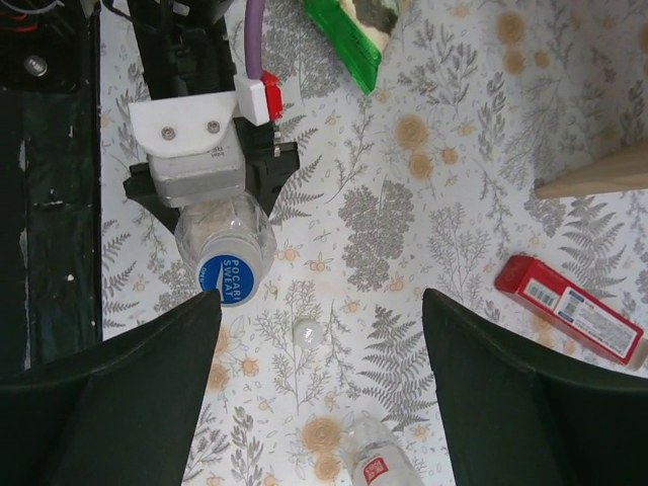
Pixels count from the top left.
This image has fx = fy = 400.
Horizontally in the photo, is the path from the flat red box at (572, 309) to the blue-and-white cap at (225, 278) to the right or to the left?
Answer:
left
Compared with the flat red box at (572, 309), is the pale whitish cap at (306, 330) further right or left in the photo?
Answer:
left
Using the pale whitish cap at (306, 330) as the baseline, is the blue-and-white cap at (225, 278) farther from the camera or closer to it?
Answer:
closer
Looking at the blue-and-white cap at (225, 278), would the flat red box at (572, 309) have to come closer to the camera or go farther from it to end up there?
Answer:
closer
